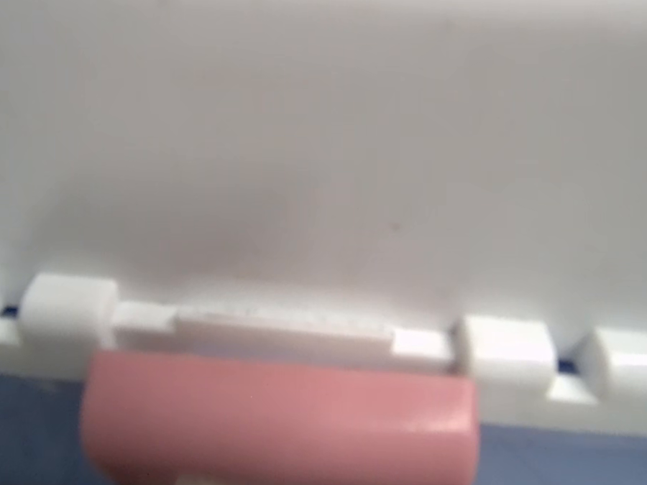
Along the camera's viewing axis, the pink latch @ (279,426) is 58 millimeters out.
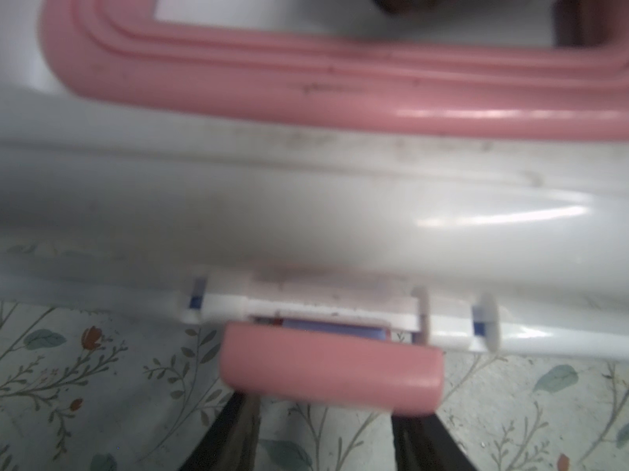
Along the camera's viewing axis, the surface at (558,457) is 126 millimeters out.
